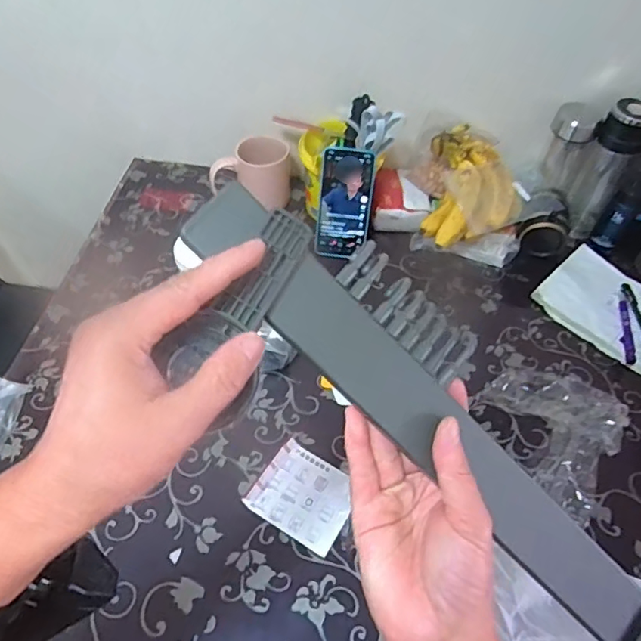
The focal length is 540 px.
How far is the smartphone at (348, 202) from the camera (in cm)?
83.1
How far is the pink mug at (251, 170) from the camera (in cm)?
90.3
